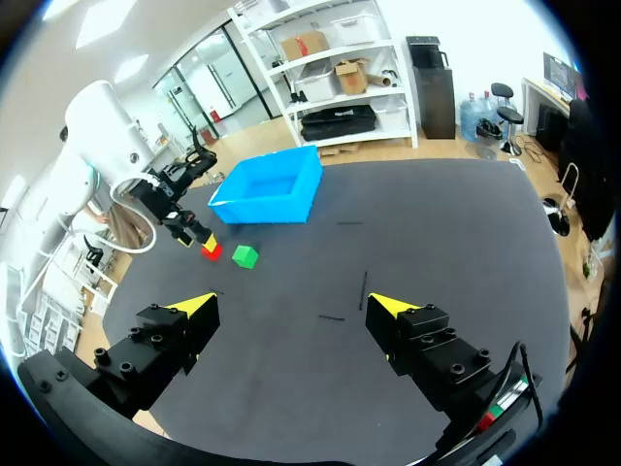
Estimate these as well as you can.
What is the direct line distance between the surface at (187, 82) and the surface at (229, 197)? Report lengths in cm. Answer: 440.9 cm
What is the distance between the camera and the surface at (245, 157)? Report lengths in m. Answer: 2.607 m
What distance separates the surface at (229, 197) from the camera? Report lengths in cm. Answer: 48.3 cm
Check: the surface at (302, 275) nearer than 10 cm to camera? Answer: no
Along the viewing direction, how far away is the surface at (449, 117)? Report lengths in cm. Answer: 125.3 cm
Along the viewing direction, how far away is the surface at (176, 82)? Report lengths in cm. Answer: 297.6 cm
